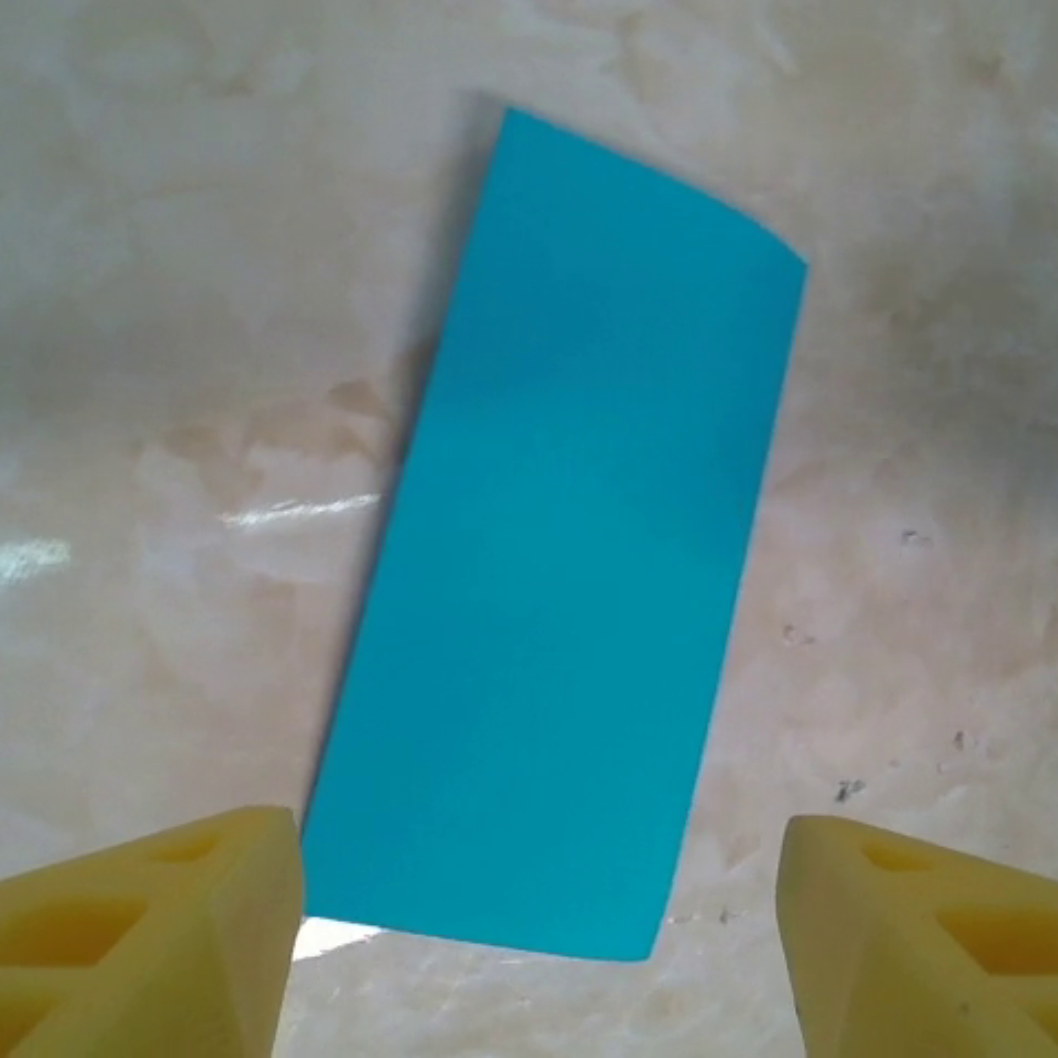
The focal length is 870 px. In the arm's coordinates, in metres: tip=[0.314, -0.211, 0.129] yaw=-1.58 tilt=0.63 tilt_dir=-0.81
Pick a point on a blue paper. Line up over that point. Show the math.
Blue paper: pixel (508, 776)
Going straight down, the gripper lands at: (307, 676)
Error right in the picture: about 0.049 m
Error up in the picture: about -0.029 m
Picture right, in the arm's axes = (cos(yaw), sin(yaw)) = (cos(-1.58), sin(-1.58)) = (-0.009, -1.000)
Picture up, in the arm's axes = (-sin(yaw), cos(yaw)) = (1.000, -0.009)
Move = error right * picture right + error up * picture up = 0.049 * (-0.009, -1.000) + (-0.029) * (1.000, -0.009) = (-0.029, -0.049) m
Target = tip + move = (0.314, -0.211) + (-0.029, -0.049) = (0.285, -0.260) m
Distance to move = sqrt((-0.029)^2 + (-0.049)^2) = 0.057 m
Lined up already (within 0.02 m)? 0.057 >= 0.02, so no
